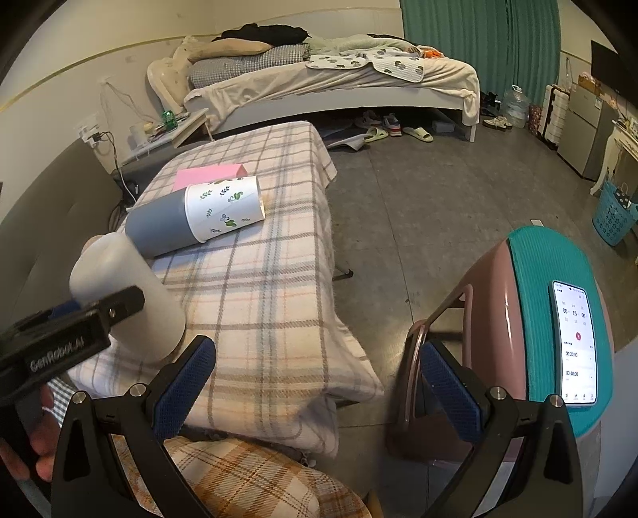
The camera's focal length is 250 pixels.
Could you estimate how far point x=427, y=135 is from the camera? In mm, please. 1401
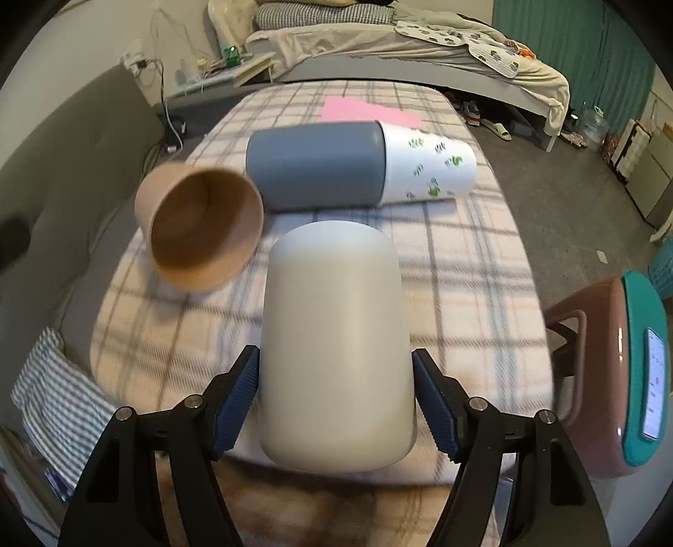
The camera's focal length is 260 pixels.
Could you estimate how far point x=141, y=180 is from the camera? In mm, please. 656
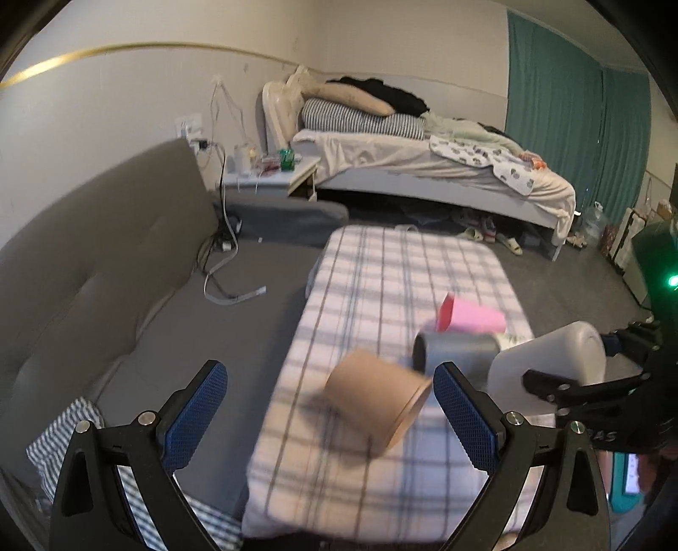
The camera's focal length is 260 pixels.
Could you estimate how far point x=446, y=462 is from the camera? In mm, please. 224
